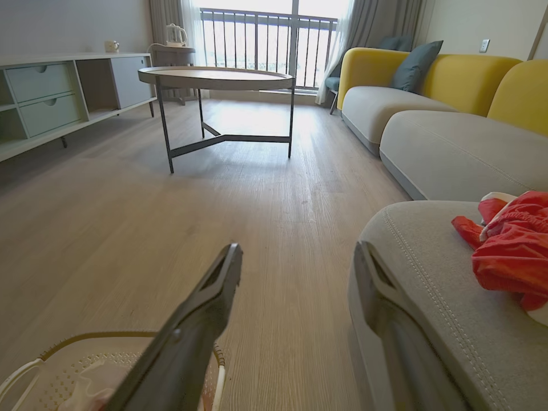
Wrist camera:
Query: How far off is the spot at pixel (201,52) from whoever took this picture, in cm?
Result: 347.1 cm
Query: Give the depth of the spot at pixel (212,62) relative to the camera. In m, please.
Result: 3.606 m
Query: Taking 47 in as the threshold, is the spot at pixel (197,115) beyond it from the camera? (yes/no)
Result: yes
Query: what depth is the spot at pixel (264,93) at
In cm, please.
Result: 352.0 cm
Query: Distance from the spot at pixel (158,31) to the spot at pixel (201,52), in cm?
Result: 49.5 cm
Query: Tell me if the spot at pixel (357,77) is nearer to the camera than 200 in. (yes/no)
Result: yes
